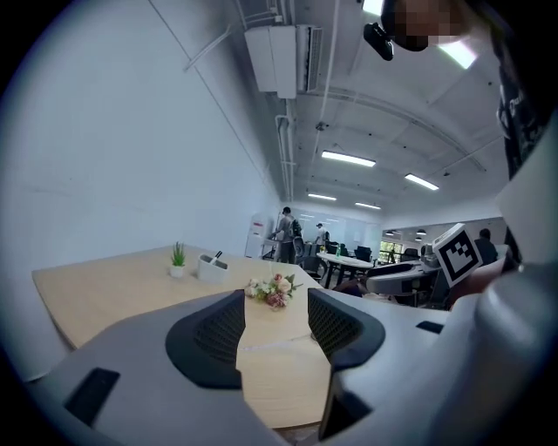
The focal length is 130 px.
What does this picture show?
A wide-angle view past a gripper shows a wooden table with a small potted plant, a pale container and a bunch of flowers, in a large room with people and more furniture in the background.
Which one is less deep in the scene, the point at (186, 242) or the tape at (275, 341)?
tape at (275, 341)
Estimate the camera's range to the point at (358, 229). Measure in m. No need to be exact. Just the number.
4.6
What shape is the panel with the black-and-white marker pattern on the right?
The panel with the marker pattern is square.
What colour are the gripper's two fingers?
The gripper's two fingers are black.
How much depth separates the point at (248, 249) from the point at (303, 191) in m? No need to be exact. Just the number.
2.4
